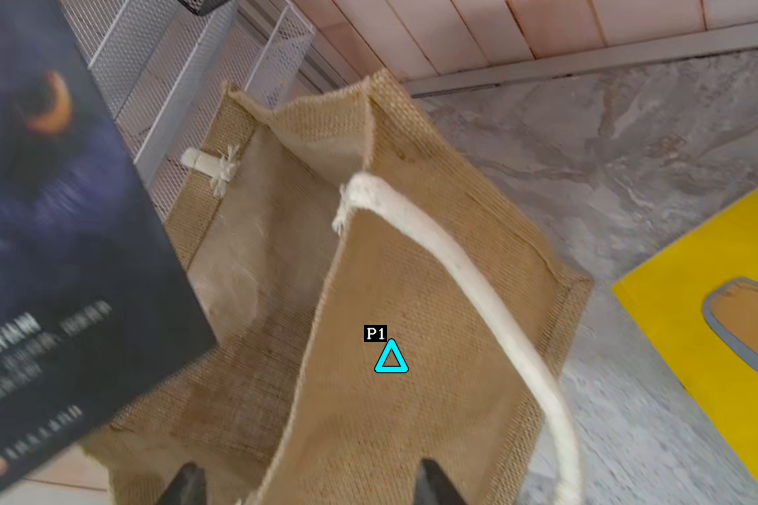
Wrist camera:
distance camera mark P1 About 22 cm.
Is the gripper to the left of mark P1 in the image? yes
